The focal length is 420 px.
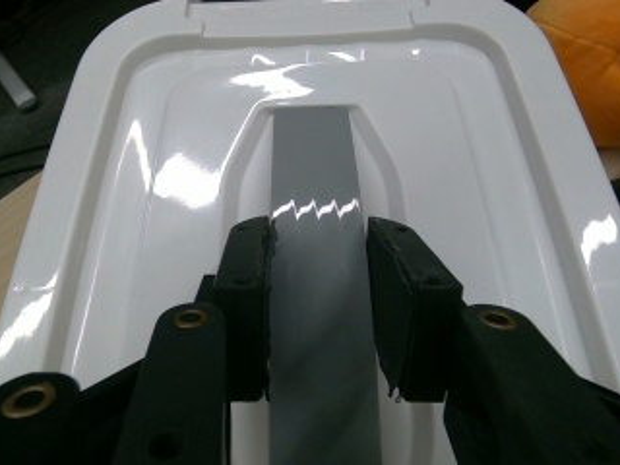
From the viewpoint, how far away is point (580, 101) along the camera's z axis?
1.083 ft

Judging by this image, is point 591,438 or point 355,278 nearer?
point 591,438

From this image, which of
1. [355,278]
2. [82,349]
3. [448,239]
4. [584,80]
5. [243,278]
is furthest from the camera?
[584,80]

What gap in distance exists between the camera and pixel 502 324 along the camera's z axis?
74mm

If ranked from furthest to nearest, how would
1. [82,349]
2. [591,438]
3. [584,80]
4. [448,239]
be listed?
[584,80] > [448,239] > [82,349] > [591,438]

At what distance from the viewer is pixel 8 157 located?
4.388 ft

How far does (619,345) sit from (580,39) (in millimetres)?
291

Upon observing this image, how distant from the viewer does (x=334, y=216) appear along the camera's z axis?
4.57 inches

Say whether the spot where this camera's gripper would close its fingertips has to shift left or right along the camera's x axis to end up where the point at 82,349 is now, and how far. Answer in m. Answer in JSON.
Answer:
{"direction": "left", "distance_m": 0.073}

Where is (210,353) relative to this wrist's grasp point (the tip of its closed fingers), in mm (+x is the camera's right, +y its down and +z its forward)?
(-17, 11, -52)

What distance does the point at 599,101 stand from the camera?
0.323 metres

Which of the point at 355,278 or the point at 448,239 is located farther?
the point at 448,239

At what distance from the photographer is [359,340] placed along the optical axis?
95mm

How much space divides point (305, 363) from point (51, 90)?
1807mm

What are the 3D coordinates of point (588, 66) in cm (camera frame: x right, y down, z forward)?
(19.9, -11.9, 31.4)

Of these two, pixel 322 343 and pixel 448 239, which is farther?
pixel 448 239

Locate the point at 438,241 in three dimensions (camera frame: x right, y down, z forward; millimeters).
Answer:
(45, 3, 151)

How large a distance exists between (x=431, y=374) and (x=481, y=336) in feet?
0.053

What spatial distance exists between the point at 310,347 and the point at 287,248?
0.087 ft

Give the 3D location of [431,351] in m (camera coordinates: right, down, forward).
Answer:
(0.022, 0.022, 0.079)

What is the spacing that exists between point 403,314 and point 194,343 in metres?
0.039

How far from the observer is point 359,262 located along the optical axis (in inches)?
4.18

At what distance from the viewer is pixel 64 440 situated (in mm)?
51

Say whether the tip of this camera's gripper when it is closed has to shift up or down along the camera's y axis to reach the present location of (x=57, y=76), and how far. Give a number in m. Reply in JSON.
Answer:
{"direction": "up", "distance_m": 0.608}

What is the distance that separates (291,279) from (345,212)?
0.027 metres

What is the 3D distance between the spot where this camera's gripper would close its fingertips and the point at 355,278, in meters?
0.014

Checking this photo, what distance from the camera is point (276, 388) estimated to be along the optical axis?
0.089 meters
